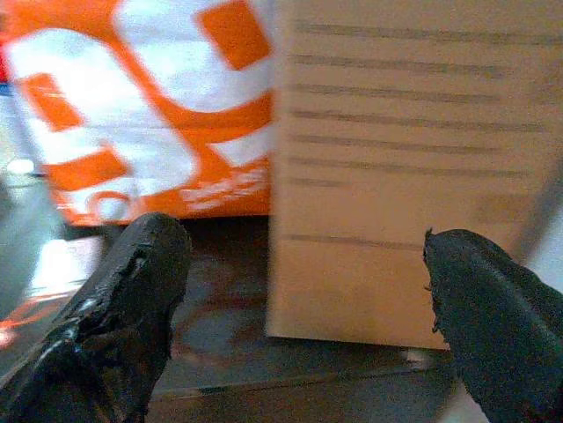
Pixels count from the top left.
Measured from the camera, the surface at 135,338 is 68 mm away.
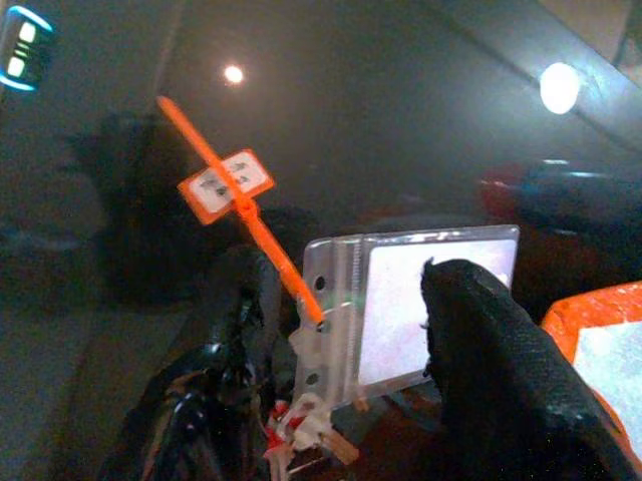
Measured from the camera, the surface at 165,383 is 60 mm away.
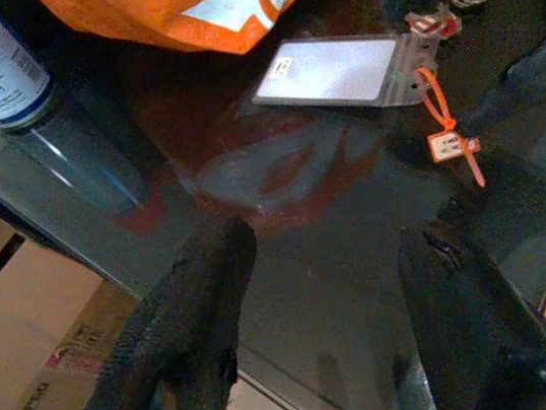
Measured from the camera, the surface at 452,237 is 81 mm away.
